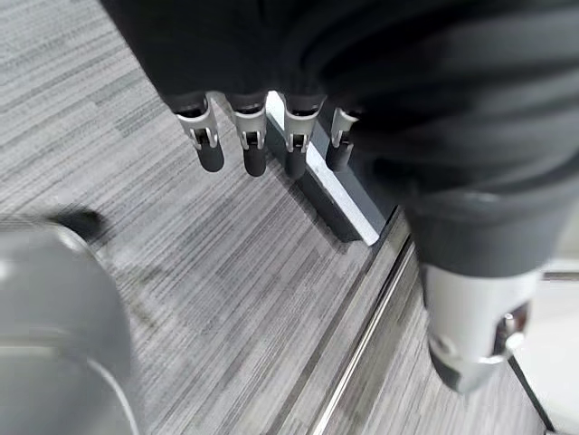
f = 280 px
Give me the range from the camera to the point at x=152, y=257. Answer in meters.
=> 0.602 m.
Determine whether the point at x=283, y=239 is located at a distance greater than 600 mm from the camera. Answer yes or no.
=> Yes.
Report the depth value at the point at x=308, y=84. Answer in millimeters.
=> 73 mm.
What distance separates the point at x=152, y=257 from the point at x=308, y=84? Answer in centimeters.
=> 61.7 cm.
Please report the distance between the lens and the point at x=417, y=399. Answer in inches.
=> 41.6 in.
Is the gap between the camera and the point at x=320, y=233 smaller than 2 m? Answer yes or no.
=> Yes.
